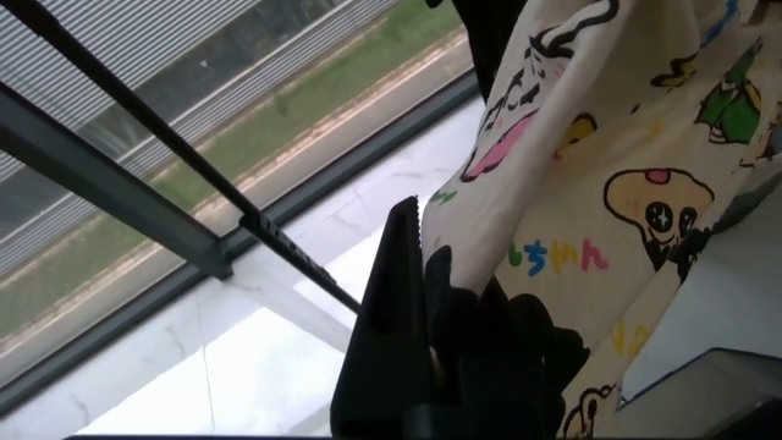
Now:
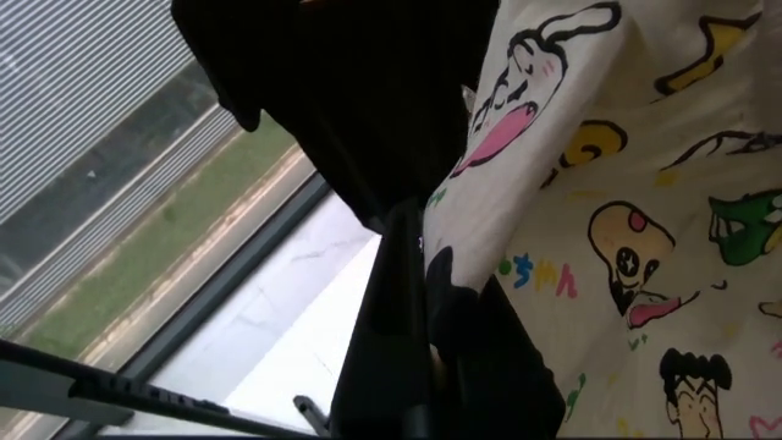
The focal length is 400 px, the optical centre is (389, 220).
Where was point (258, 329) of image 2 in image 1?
[350, 230]
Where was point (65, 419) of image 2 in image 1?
[182, 261]
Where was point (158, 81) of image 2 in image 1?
out of view
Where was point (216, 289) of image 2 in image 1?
[318, 185]
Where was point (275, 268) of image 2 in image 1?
[374, 179]
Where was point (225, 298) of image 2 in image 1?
[323, 196]
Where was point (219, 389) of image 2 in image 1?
hidden
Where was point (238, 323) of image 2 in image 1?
[332, 220]
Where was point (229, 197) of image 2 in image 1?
[347, 102]
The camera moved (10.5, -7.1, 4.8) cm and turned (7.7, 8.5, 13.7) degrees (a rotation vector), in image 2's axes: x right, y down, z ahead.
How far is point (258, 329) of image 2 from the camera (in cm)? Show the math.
In image 1: (350, 230)
Lens distortion: small
Corrected for the turn = (350, 230) rotated by (-7.7, -8.5, -13.7) degrees = (298, 301)
Parallax in x = 298 - 258 = 40 px
Pixels from centre = 298 - 389 = -91 px
Depth = (focal length * move right - pixels from centre * move ahead) / parallax = (400 * 10.5 - (-91) * 4.8) / 40 = (4200 - (-436.8)) / 40 = 4636.8 / 40 = 115.9 cm
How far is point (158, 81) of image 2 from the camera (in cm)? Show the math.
In image 1: out of view, so can't triangulate
Depth ≈ 99.0 cm
